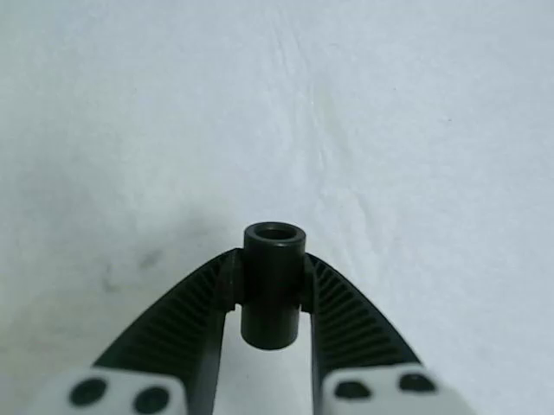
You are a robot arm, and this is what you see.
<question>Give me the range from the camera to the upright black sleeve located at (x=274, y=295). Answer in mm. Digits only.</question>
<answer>128</answer>
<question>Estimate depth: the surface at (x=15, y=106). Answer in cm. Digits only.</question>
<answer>20.1</answer>
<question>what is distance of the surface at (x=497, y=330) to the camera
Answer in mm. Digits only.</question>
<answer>166</answer>
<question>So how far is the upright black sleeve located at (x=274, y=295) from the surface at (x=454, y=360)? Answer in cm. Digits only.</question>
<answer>9.0</answer>
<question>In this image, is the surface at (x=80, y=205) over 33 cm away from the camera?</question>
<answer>no</answer>
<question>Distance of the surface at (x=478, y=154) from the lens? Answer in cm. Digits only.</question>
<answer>17.8</answer>
